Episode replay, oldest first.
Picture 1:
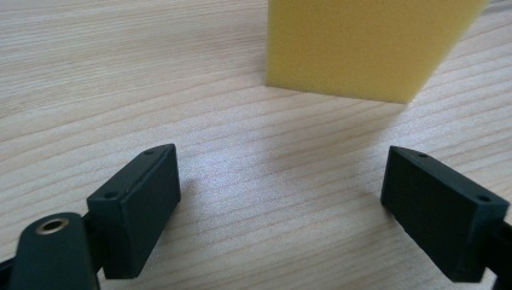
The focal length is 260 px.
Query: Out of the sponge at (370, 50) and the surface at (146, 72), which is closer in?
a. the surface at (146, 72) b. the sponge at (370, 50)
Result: b. the sponge at (370, 50)
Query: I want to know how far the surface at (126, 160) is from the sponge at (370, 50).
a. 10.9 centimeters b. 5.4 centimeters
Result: a. 10.9 centimeters
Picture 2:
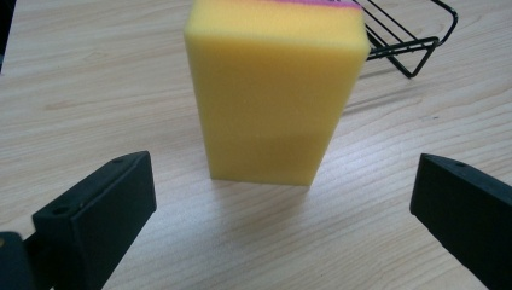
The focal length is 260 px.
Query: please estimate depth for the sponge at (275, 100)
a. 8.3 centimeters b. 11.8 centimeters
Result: b. 11.8 centimeters
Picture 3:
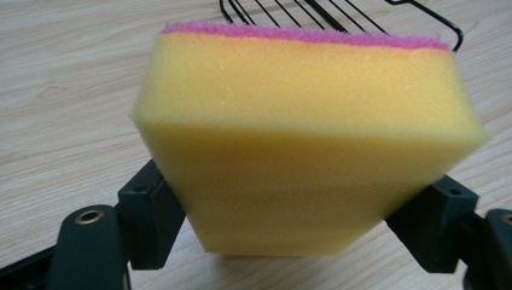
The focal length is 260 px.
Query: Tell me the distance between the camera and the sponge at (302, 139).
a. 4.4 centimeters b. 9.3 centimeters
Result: a. 4.4 centimeters
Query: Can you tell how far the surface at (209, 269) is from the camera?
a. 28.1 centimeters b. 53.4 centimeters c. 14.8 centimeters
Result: c. 14.8 centimeters
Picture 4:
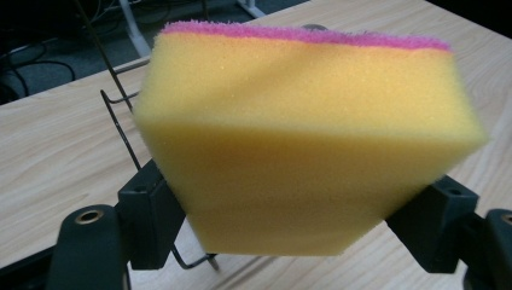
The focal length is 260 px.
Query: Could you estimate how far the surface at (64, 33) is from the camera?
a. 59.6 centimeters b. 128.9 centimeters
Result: b. 128.9 centimeters
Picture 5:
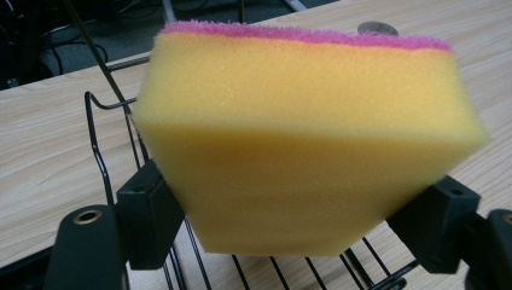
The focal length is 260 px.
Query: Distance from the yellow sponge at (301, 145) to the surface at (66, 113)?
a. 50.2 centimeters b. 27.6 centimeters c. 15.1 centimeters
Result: b. 27.6 centimeters
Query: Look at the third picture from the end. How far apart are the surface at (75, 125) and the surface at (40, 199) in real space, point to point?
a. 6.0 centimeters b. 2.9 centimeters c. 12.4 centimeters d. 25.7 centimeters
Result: a. 6.0 centimeters
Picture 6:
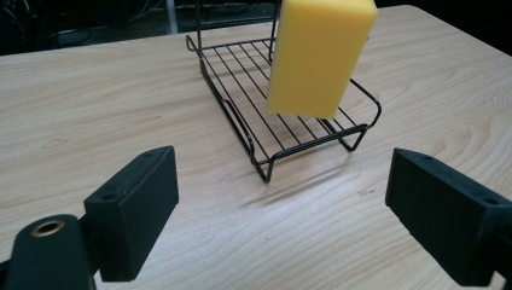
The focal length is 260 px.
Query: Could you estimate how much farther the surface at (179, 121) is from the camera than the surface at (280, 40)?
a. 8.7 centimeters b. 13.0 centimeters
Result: a. 8.7 centimeters
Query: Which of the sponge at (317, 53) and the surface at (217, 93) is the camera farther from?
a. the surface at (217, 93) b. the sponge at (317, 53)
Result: a. the surface at (217, 93)
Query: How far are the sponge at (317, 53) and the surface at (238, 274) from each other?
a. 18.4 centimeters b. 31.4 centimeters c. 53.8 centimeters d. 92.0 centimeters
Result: a. 18.4 centimeters
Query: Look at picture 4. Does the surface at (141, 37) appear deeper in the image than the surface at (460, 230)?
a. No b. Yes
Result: b. Yes
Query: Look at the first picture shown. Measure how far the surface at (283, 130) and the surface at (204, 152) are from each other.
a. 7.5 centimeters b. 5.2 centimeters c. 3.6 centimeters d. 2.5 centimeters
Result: c. 3.6 centimeters
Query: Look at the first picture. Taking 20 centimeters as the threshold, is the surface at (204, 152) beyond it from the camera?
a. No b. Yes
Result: a. No
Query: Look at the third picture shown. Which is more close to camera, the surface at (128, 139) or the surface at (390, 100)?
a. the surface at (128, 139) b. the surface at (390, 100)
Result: b. the surface at (390, 100)
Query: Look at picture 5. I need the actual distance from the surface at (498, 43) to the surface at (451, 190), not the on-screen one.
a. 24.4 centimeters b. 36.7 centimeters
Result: b. 36.7 centimeters
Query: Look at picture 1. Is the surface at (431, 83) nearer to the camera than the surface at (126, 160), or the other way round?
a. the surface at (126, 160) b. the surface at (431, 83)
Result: a. the surface at (126, 160)
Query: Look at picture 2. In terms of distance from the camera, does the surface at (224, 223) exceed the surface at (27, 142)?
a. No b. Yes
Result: a. No
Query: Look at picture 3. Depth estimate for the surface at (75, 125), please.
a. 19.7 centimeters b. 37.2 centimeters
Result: a. 19.7 centimeters
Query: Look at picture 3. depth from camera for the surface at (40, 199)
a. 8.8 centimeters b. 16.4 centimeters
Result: b. 16.4 centimeters
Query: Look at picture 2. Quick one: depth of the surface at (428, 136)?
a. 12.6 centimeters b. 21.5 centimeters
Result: b. 21.5 centimeters
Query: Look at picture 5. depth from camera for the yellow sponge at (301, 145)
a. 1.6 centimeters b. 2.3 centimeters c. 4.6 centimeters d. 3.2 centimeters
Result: c. 4.6 centimeters
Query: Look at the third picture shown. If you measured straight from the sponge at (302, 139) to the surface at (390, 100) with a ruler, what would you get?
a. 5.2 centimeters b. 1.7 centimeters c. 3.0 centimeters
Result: b. 1.7 centimeters
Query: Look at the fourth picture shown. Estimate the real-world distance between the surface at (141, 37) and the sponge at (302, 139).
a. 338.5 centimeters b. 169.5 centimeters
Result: b. 169.5 centimeters
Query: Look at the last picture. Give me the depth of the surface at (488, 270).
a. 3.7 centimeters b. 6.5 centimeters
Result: b. 6.5 centimeters
